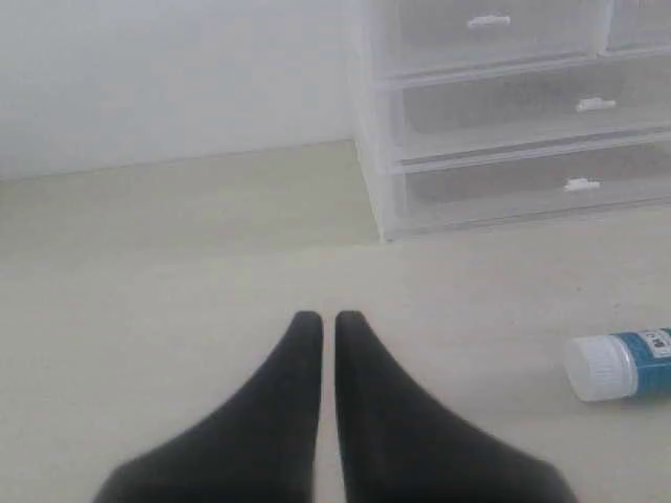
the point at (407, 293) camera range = 40 centimeters.
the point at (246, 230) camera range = 51 centimeters.
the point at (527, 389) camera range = 32 centimeters.
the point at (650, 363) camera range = 29 centimeters.
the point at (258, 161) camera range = 65 centimeters.
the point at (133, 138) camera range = 67 centimeters.
